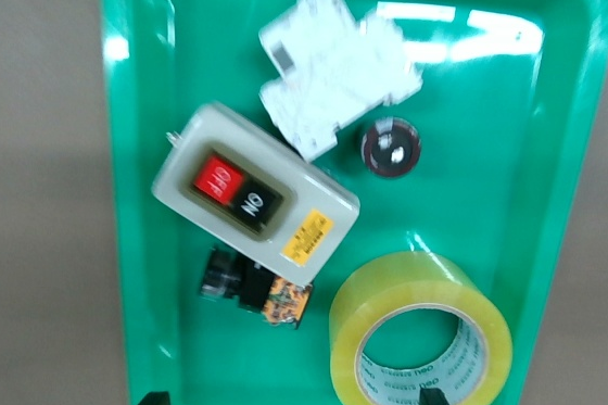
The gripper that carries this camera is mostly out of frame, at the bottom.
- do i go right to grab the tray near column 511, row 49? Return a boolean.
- True
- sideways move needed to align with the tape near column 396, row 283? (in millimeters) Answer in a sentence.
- The left/right displacement of the tape near column 396, row 283 relative to the tool tip is 53 millimeters to the right.
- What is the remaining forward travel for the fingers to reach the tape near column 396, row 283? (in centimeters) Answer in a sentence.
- In the gripper's forward direction, the gap from the tips to the tape near column 396, row 283 measures 8 centimeters.
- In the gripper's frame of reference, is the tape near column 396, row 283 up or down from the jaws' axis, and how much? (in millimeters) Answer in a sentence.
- For the arm to point straight at the tape near column 396, row 283, its up/down shift in the gripper's own frame is 29 millimeters up.
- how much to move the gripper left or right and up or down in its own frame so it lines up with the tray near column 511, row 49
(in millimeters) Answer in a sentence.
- To line the gripper up with the tray near column 511, row 49 in its own frame, it should move 119 millimeters to the right and 165 millimeters up.
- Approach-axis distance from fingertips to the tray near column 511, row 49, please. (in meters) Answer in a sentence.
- Projected onto the approach axis, the distance from the fingertips to the tray near column 511, row 49 comes to 0.09 meters.
